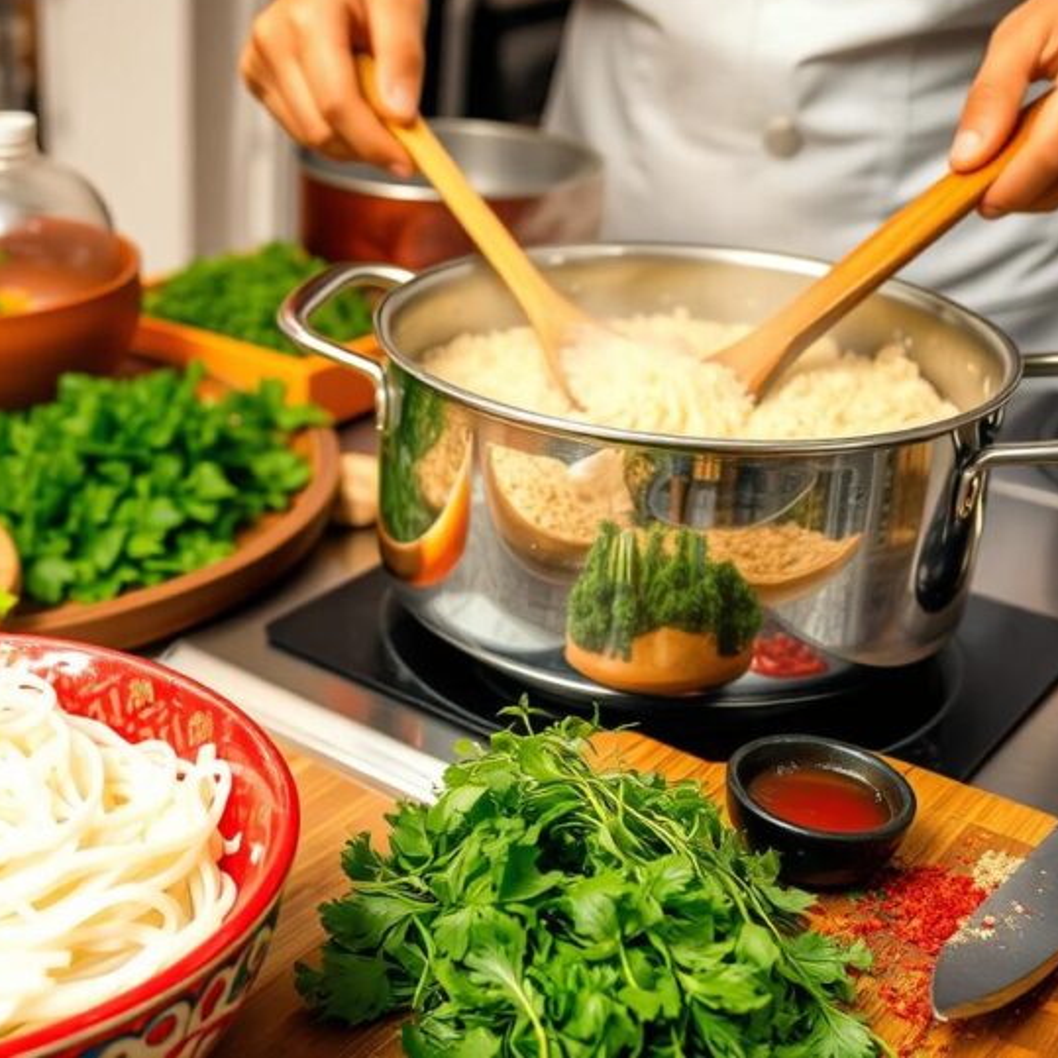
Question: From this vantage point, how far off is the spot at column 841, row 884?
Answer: about 83 cm

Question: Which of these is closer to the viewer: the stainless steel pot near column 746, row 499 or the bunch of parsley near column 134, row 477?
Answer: the stainless steel pot

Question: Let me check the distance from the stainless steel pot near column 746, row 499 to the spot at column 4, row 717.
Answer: about 28 cm

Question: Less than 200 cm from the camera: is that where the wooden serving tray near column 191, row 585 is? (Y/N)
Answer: Y

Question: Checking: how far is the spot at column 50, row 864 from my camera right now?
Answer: about 75 cm

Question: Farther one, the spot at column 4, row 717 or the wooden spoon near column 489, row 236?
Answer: the wooden spoon near column 489, row 236

